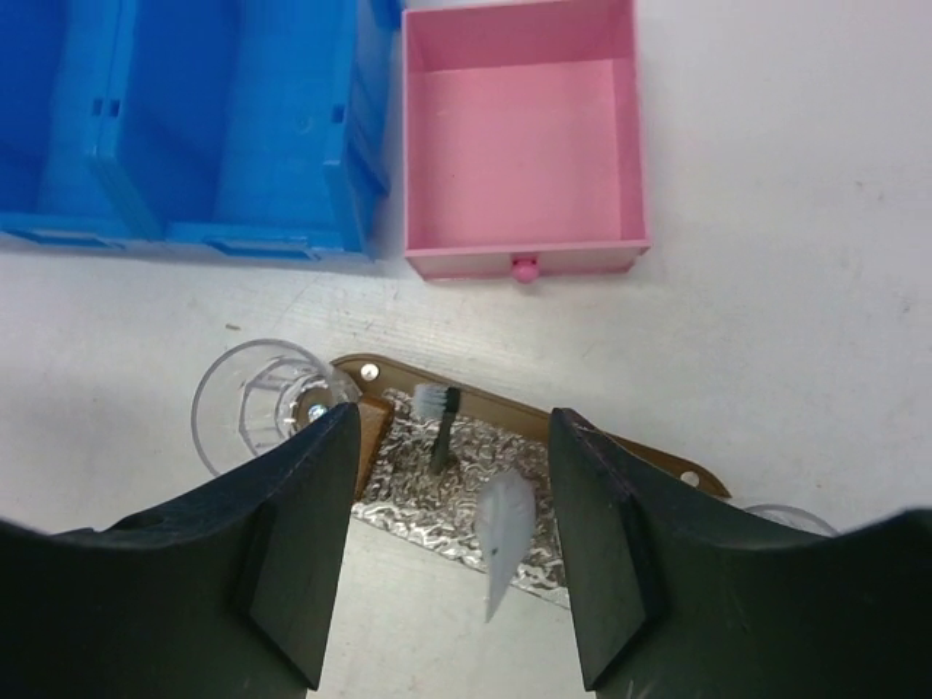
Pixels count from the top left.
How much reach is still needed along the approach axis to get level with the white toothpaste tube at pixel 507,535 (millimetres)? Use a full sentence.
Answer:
The along-axis distance from the fingertips to the white toothpaste tube at pixel 507,535 works out to 6 mm.
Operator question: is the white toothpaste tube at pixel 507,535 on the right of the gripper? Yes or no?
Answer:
yes
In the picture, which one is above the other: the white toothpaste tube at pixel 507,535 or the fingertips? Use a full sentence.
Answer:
In the picture, the fingertips are above the white toothpaste tube at pixel 507,535.
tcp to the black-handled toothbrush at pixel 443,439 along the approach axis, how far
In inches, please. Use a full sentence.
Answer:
Depth-wise, along the approach, the black-handled toothbrush at pixel 443,439 lies in front of the fingers by 2.5 in.
